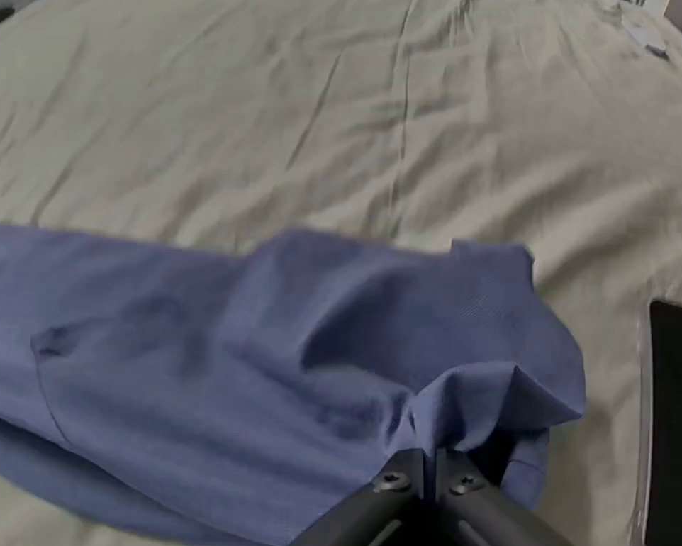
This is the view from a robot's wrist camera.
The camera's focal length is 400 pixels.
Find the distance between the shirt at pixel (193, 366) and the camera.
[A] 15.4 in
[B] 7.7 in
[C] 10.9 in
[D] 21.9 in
[B]

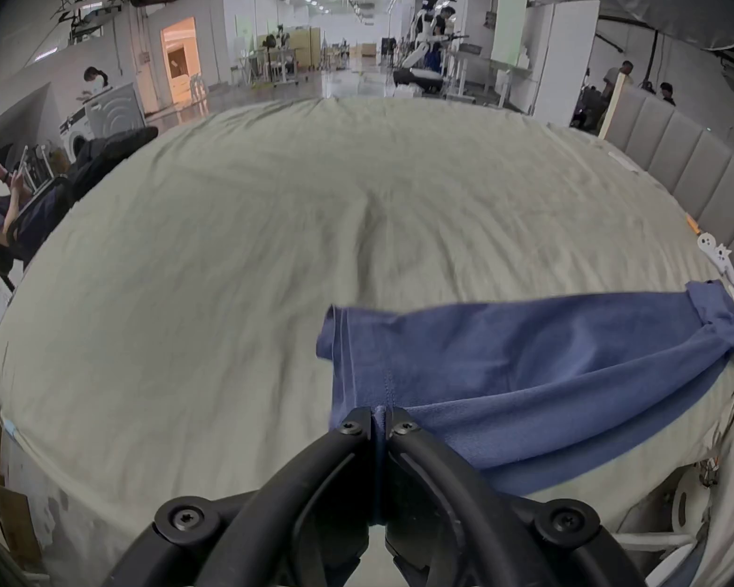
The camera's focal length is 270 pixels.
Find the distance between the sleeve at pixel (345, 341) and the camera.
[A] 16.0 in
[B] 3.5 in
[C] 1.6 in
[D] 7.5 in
[D]

